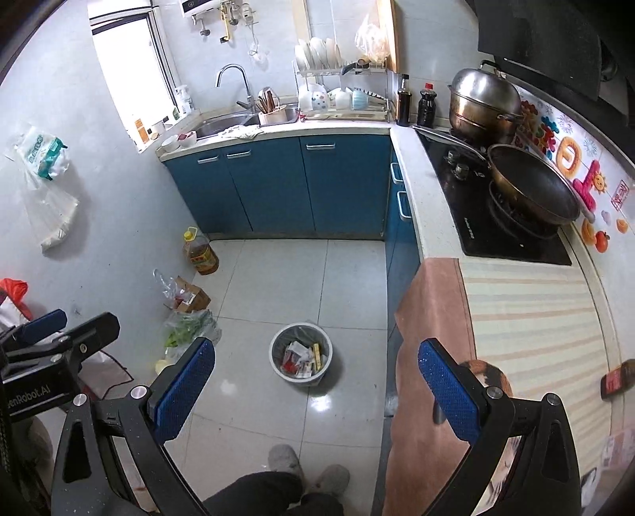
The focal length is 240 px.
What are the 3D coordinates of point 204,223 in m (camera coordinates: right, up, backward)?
(-0.764, 0.326, -1.572)

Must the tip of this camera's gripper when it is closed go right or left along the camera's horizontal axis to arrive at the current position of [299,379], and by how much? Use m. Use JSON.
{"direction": "left", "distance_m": 0.058}

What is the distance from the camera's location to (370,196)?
1.226 m

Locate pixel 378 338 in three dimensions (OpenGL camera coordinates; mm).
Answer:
(319, -342, -1168)

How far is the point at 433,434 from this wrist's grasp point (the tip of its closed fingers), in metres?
0.333

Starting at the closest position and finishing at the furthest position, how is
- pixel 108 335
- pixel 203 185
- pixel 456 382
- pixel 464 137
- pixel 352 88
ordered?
pixel 456 382 → pixel 108 335 → pixel 464 137 → pixel 352 88 → pixel 203 185

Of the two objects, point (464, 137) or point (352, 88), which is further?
point (352, 88)

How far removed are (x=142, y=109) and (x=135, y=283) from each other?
40.21 inches

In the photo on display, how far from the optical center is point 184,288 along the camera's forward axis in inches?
50.30

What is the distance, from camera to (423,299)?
1.510 feet

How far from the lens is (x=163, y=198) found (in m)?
1.210

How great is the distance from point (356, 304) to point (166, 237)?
116.8 cm

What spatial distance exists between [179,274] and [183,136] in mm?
845

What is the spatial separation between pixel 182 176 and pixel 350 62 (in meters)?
1.099

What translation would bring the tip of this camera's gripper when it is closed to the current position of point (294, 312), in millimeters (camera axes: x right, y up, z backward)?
(-110, -193, -1188)

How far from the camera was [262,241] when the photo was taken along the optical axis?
1.660m

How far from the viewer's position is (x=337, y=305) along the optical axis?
51.58 inches

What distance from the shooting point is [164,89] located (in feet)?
3.613

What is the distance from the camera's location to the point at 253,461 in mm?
862

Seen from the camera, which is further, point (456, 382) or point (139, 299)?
point (139, 299)

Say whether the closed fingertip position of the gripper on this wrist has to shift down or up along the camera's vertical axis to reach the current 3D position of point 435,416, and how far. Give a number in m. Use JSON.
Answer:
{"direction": "down", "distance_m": 0.197}

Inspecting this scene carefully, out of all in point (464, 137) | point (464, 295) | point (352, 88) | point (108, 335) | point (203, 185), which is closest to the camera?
point (108, 335)

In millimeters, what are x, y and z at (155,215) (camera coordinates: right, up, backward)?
(-901, 308, -1156)

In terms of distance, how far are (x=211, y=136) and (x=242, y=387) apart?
132.1cm

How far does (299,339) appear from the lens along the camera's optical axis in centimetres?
103.4

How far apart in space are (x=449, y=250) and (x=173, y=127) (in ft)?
5.376

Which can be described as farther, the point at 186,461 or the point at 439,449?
the point at 186,461
